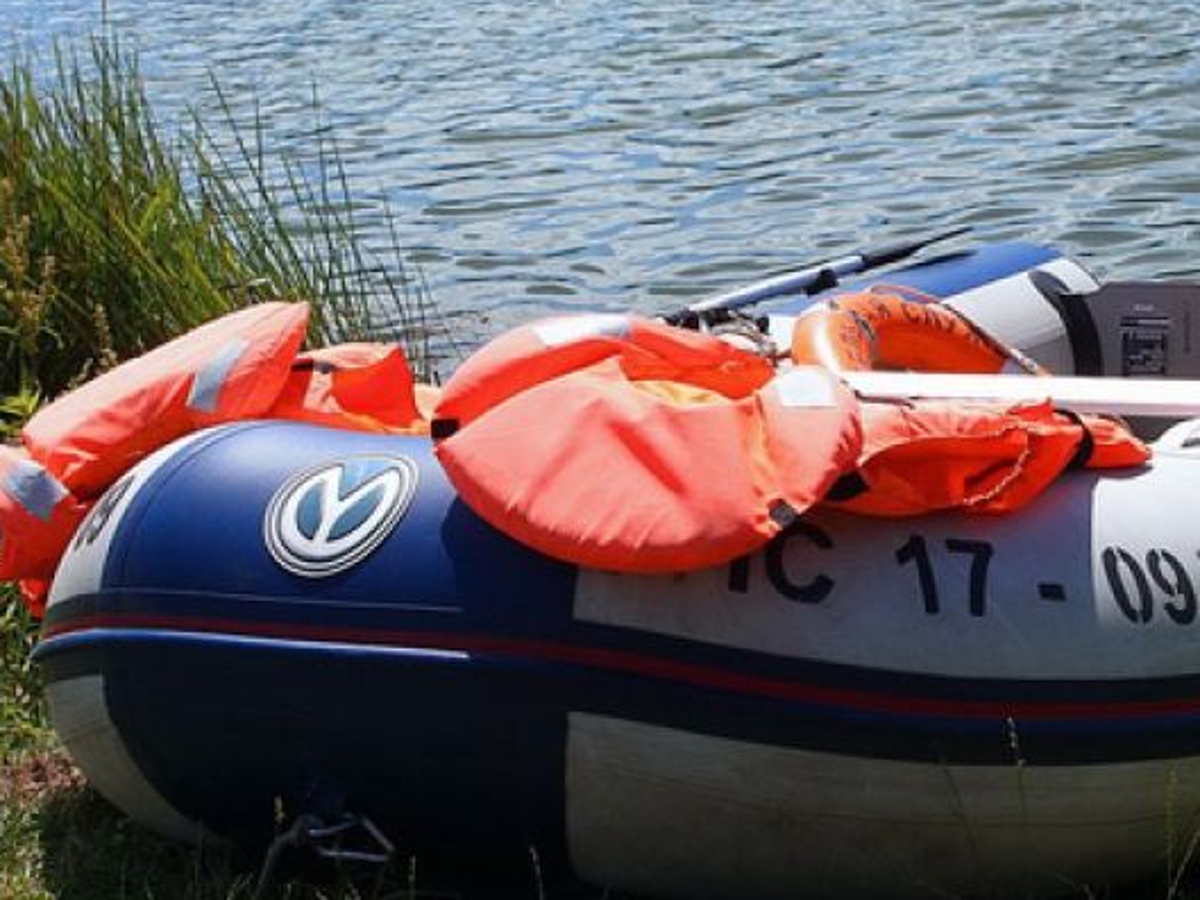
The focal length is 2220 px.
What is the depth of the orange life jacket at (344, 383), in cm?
356.6
